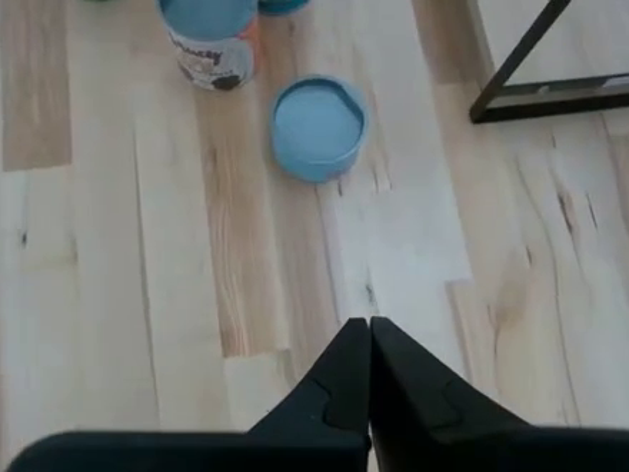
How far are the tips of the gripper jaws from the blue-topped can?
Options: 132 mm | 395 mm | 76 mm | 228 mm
228 mm
